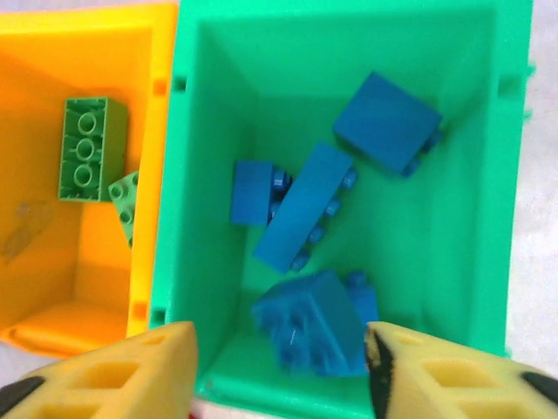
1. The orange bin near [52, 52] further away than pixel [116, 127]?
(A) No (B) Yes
A
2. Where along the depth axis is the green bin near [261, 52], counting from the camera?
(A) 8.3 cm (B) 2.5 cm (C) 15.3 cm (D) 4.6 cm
C
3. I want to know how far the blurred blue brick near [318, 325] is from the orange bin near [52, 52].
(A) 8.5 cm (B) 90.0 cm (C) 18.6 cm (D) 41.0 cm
C
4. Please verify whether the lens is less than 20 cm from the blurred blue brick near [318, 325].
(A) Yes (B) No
A
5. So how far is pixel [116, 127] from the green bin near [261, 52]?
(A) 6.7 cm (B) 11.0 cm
B
